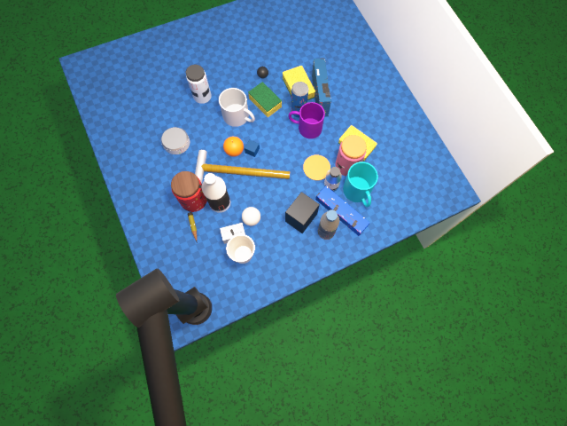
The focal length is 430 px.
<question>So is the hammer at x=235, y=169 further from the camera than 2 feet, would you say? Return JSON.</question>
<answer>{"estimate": true}</answer>
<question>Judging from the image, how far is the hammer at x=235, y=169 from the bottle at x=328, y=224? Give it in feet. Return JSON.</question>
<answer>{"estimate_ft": 1.2}</answer>
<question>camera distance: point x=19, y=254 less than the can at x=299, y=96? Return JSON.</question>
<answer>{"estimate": false}</answer>
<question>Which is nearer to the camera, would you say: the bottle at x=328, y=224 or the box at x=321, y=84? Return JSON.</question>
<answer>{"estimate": "bottle"}</answer>
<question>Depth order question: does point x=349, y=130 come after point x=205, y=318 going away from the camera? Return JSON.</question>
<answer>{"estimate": true}</answer>
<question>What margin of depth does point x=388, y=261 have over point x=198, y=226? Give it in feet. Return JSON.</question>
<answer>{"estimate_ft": 1.9}</answer>
